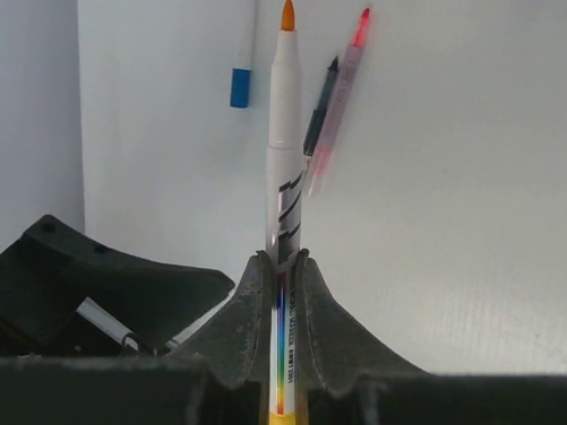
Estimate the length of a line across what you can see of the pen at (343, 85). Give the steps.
True span ≈ 14.2 cm
Opposite edges: (310, 193), (368, 8)
Span in the image = √((368 − 310)² + (193 − 8)²) = 194 px
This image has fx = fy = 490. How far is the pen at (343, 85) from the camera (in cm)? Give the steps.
Depth = focal length × true span / span in the image = 490 × 14.2 / 194 = 35.9 cm
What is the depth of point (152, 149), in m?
0.530
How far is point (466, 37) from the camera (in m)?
0.292
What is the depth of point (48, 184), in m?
0.678
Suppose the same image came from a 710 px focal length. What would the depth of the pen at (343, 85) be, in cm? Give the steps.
Depth = focal length × true span / span in the image = 710 × 14.2 / 194 = 52.0 cm
